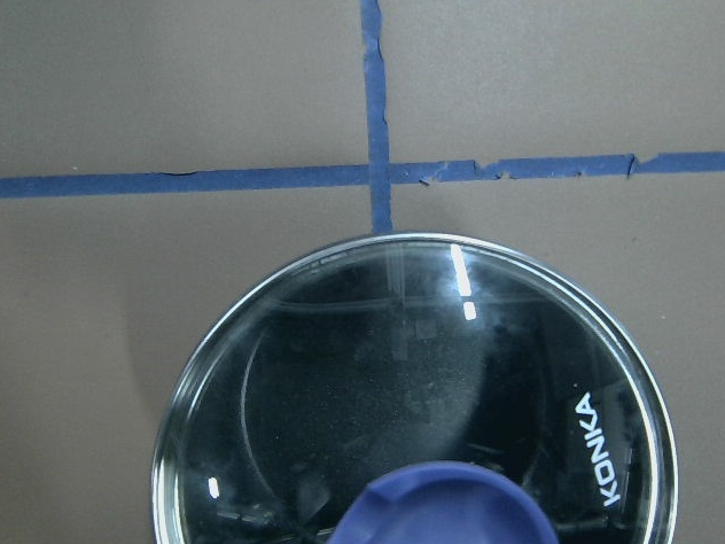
Q1. What's the depth to the point at [125, 482]?
A1. approx. 26.5 centimeters

Q2. Distance of the point at [539, 77] from the lens?
A2. approx. 26.1 centimeters

Q3. Determine the distance from the point at [125, 482] to the point at [507, 162].
A3. approx. 24.7 centimeters

Q4. i need the depth for the point at [507, 162]
A4. approx. 26.3 centimeters

Q5. depth of the point at [595, 33]
A5. approx. 26.1 centimeters

Q6. depth of the point at [218, 115]
A6. approx. 25.7 centimeters

